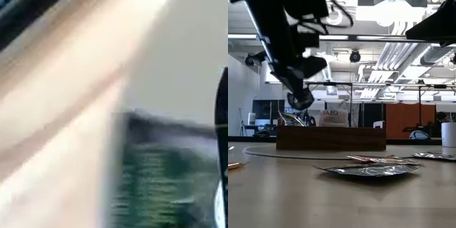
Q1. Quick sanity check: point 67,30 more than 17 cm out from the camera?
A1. Yes

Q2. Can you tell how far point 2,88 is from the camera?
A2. Maybe 36.8 cm.

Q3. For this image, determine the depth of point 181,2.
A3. Around 31.0 cm.

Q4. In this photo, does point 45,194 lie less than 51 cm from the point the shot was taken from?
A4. Yes

